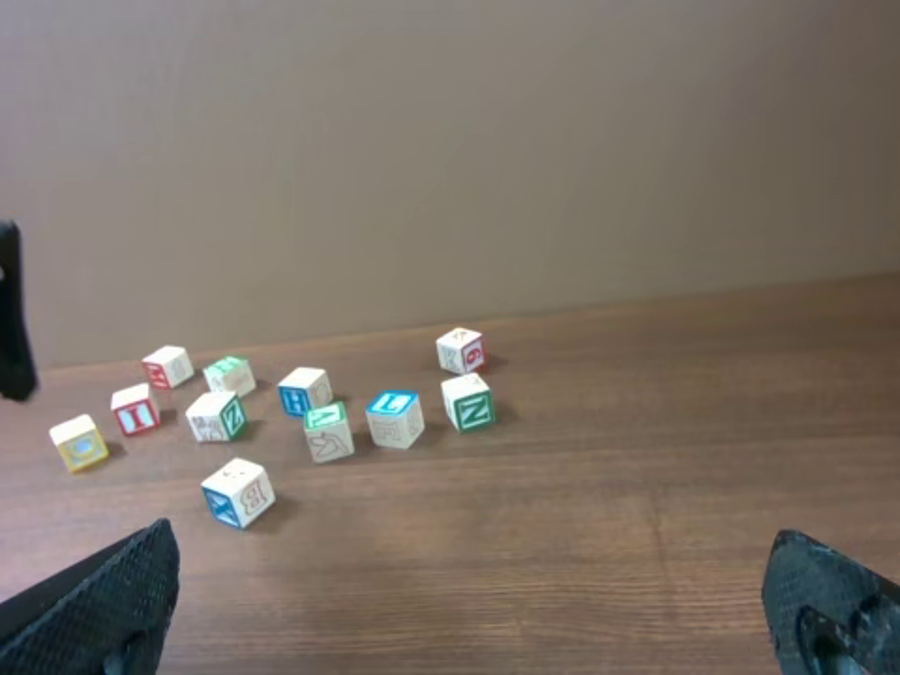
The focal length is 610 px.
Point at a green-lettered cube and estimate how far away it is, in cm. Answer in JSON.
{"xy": [467, 392], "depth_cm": 45.0}
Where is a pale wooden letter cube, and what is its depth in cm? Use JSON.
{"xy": [239, 490], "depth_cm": 38.5}
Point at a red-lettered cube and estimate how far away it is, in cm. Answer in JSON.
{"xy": [134, 404], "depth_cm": 51.8}
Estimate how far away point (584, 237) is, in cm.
59.9
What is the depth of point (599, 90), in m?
0.540
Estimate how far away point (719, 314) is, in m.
0.568
